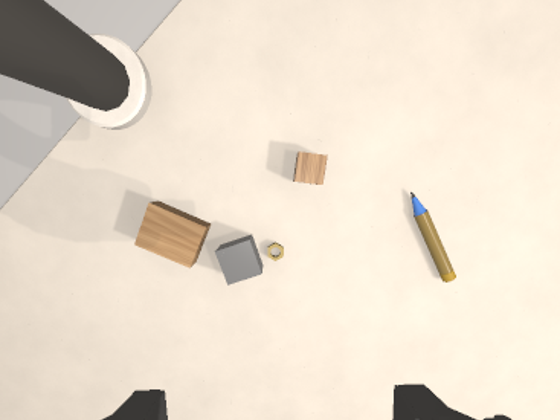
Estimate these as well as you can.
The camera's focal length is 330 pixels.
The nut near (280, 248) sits 40 centimeters from the camera.
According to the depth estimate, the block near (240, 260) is 37 centimeters from the camera.
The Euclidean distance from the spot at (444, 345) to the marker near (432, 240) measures 15 centimeters.
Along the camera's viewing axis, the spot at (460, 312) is 42 centimeters out.
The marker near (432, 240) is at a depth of 40 centimeters.
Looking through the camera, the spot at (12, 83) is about 103 centimeters away.
